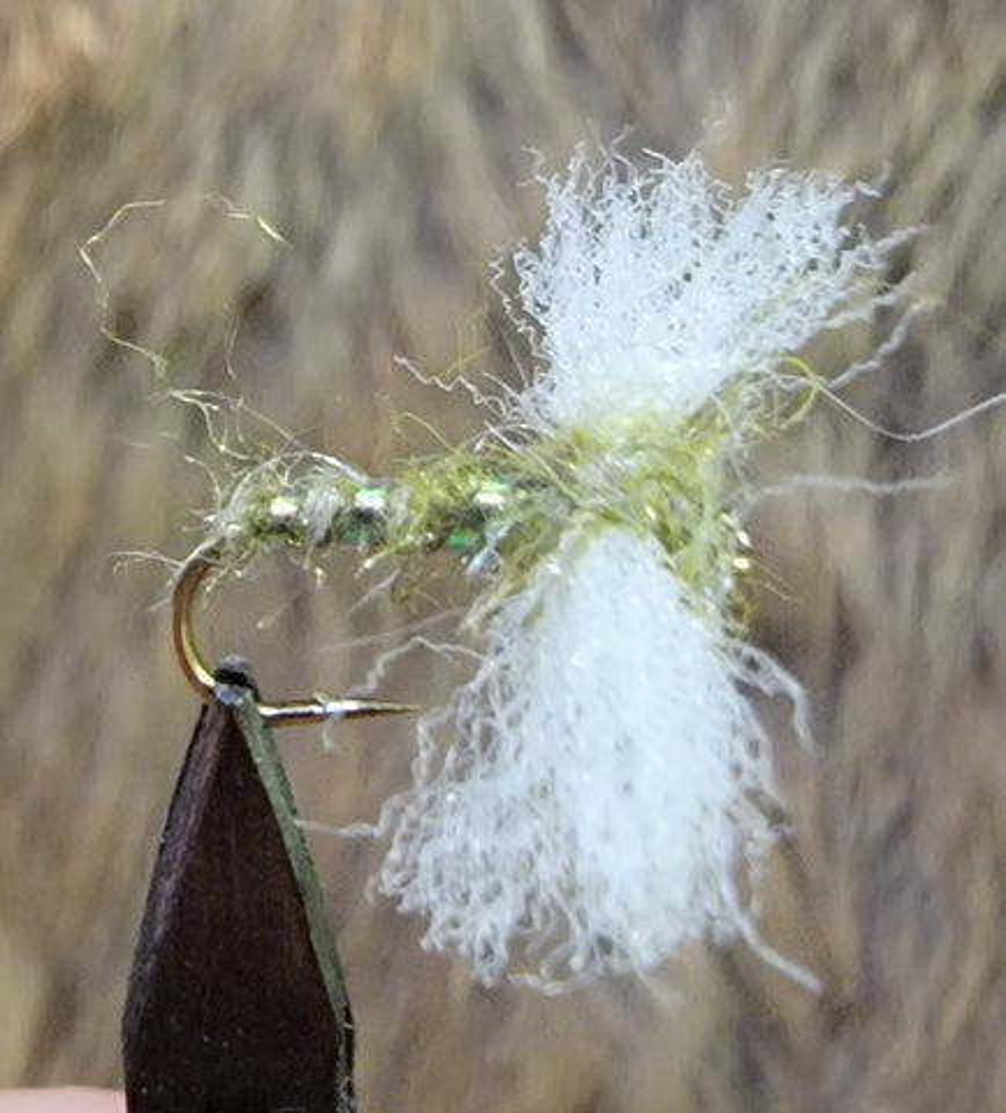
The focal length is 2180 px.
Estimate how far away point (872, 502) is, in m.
0.040
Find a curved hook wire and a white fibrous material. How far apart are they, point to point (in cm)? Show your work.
Curved hook wire: pixel (207, 675), depth ≈ 3.6 cm
White fibrous material: pixel (629, 580), depth ≈ 3.4 cm
Gap across the image ≈ 0.7 cm
Depth gap = 3.6 - 3.4 = 0.2 cm
Distance = √(gap across the image² + depth gap²) = √(0.7² + 0.2²) = 0.7 cm
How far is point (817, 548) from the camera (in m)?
0.040
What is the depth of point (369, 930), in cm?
4.1
